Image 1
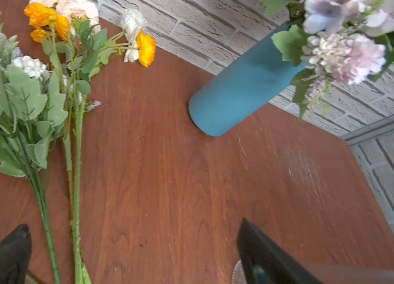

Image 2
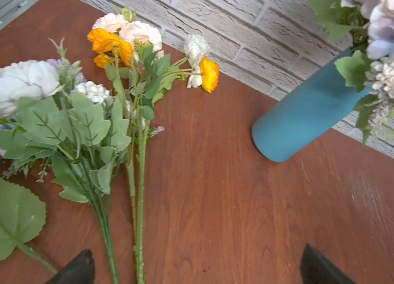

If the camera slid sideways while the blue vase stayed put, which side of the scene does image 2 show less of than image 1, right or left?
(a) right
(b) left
a
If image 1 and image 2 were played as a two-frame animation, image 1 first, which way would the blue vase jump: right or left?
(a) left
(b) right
b
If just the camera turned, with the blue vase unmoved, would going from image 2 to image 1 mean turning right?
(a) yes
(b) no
a
